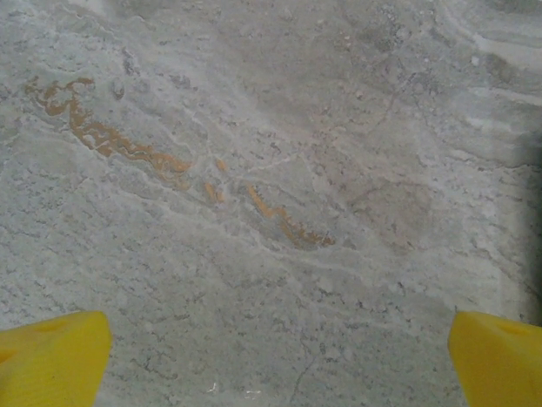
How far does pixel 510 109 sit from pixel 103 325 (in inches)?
5.35

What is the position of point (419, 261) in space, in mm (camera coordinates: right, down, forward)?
(46, 18, 106)

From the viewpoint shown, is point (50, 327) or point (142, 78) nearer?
point (50, 327)

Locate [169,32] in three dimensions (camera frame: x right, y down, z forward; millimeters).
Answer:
(-36, -61, 121)

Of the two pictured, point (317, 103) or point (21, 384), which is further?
point (317, 103)

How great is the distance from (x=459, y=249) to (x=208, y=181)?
0.273ft

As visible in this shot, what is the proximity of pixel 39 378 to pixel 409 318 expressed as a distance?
9.7 centimetres

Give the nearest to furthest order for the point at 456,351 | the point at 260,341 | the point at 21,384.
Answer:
the point at 21,384 < the point at 456,351 < the point at 260,341

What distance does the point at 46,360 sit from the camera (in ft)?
0.231

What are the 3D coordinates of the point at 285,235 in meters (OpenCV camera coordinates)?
(0.005, 0.010, 0.112)

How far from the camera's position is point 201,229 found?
0.115 m

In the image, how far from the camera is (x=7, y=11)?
0.130 m

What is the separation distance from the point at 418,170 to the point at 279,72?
2.19 inches

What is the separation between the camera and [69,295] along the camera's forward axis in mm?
120

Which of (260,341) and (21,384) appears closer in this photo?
(21,384)

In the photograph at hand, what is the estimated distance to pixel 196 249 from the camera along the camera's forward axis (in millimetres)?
115

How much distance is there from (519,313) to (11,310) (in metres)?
0.170

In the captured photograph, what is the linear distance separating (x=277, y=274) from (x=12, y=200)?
10.2 cm

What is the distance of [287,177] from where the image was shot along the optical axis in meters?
0.113

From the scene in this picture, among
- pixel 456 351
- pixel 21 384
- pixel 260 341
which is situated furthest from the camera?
pixel 260 341

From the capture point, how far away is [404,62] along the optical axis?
110mm

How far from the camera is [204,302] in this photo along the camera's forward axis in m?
0.114

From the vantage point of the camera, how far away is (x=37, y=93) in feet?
0.415
